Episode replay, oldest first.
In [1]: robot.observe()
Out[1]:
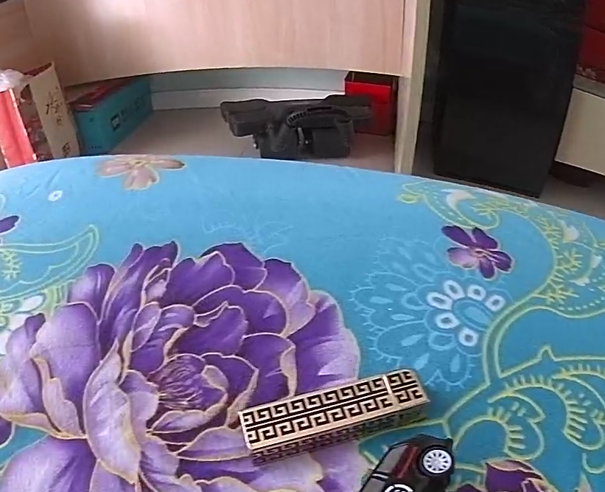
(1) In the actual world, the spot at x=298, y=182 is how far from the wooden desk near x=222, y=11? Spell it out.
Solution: One hundred eleven centimetres
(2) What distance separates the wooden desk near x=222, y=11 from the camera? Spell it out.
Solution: One hundred twenty centimetres
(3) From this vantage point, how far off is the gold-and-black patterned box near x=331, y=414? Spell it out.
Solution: Seventeen centimetres
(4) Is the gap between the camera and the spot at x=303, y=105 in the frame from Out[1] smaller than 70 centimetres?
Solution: No
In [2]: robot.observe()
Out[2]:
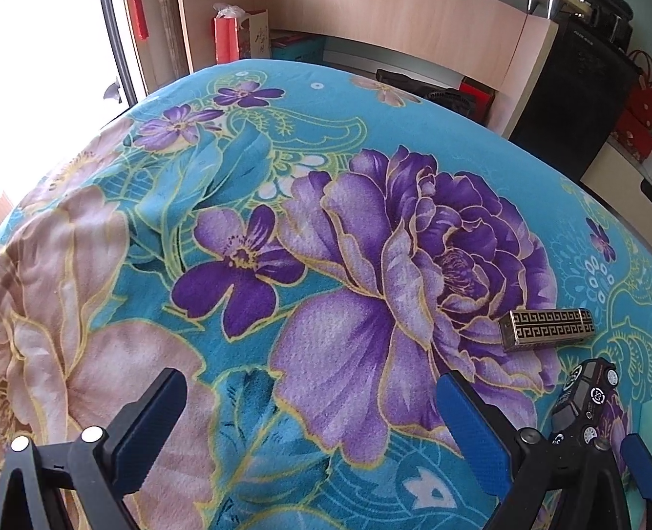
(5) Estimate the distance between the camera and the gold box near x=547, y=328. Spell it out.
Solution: Fourteen centimetres
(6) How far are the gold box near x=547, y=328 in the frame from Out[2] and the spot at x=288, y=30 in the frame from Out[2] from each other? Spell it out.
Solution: One hundred fifty-six centimetres
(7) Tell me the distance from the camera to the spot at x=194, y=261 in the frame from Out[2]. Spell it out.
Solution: Fourteen centimetres
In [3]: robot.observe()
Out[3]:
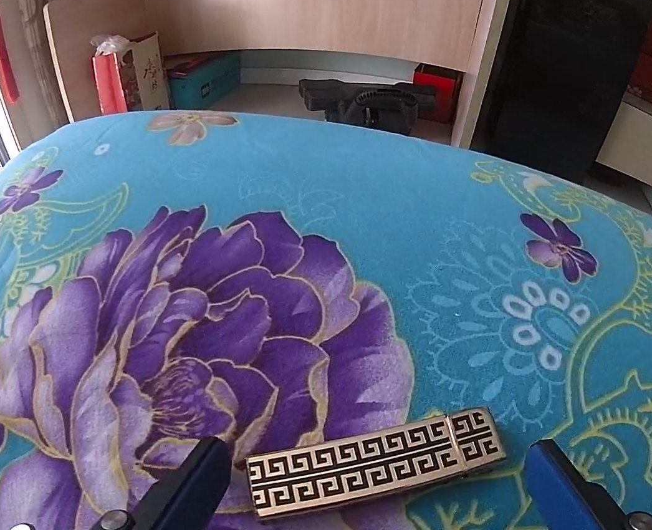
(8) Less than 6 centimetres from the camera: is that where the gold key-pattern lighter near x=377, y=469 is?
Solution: No
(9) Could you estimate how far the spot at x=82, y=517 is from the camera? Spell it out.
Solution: Nine centimetres
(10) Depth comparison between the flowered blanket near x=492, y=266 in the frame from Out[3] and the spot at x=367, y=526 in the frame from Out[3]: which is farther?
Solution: The flowered blanket near x=492, y=266 in the frame from Out[3]
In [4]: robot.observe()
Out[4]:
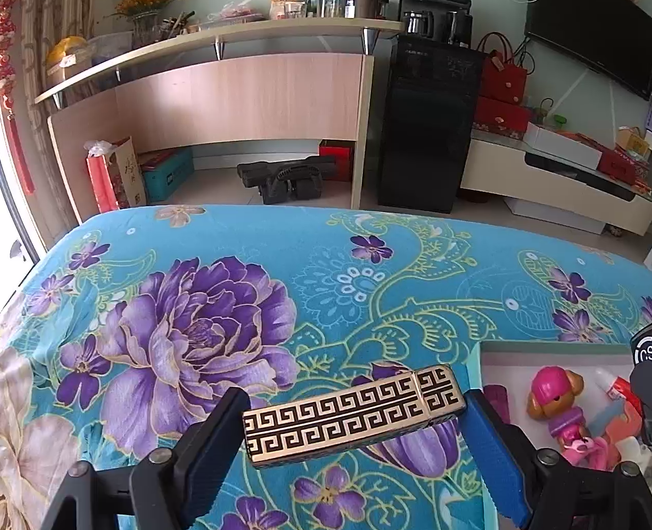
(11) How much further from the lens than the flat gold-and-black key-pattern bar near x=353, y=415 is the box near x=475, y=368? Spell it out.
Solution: Ten centimetres
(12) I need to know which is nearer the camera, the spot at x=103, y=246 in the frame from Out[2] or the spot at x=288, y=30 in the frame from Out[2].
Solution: The spot at x=103, y=246 in the frame from Out[2]
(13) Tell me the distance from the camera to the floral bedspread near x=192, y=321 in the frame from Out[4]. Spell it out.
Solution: Twenty-six centimetres
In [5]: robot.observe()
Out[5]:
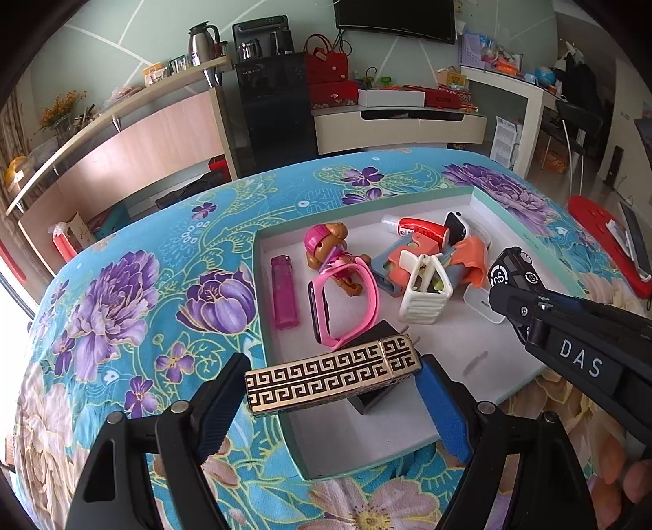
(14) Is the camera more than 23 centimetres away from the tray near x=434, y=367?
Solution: No
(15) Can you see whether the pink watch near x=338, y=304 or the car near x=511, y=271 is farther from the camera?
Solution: The pink watch
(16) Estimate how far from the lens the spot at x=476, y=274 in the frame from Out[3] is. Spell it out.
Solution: Sixteen centimetres
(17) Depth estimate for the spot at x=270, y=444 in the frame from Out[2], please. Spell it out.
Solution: Eleven centimetres
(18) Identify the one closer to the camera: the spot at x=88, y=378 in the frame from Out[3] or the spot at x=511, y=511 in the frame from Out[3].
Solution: The spot at x=511, y=511 in the frame from Out[3]
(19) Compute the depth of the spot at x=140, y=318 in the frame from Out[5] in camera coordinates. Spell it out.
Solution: Twenty-two centimetres
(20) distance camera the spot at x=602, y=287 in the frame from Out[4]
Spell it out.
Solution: Twenty-nine centimetres
